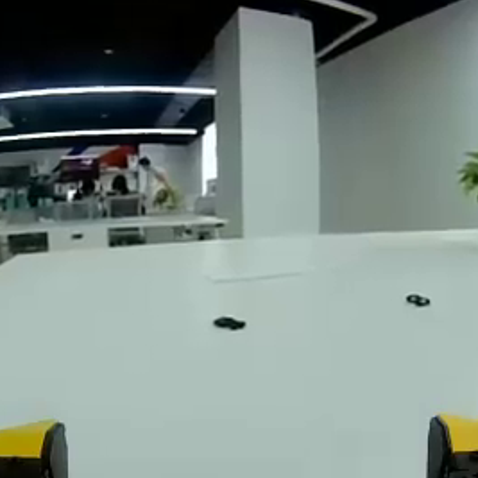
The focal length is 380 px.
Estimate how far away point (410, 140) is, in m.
2.856
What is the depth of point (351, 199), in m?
3.657
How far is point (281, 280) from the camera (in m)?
0.586
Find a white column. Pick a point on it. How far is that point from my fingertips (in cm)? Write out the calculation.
Where the fingertips would meet: pixel (228, 396), depth ≈ 12.4 cm
White column: pixel (264, 51), depth ≈ 293.3 cm
Forward = object depth − fingertip depth = 293.3 − 12.4 = 280.9 cm
Right of the fingertips ≈ 24.3 cm
Down from the fingertips ≈ -176.0 cm
Total distance = √(forward² + right² + down²) = √(280.9² + 24.3² + (-176.0)²) = 332.4 cm
